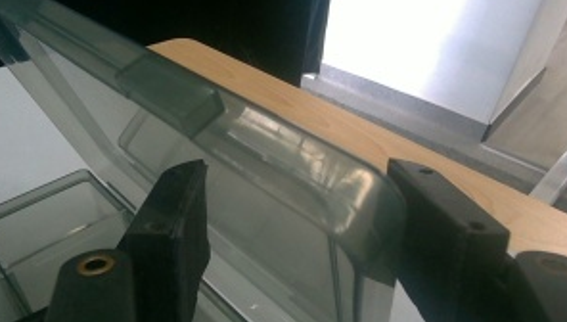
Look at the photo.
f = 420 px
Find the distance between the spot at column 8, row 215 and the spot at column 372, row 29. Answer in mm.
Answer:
around 1680 millimetres
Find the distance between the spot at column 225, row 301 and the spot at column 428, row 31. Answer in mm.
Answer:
around 1610 millimetres
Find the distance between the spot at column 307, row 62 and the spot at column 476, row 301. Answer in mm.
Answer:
around 1863 millimetres
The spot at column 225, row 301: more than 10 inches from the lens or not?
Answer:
no
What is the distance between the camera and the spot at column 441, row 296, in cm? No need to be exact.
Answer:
around 8 centimetres
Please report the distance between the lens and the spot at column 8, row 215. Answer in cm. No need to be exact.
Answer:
around 22 centimetres
